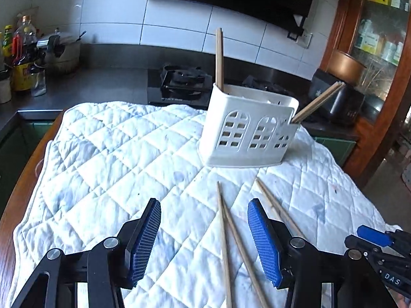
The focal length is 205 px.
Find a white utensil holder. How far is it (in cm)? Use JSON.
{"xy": [246, 129], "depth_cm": 35.4}
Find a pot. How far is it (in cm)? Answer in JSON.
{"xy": [60, 49], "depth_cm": 58.7}
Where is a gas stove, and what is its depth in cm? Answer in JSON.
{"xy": [180, 79], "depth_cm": 76.0}
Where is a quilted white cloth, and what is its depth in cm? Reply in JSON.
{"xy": [122, 155], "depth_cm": 35.7}
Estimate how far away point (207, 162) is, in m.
0.39
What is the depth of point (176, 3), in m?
0.81
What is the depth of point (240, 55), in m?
1.06
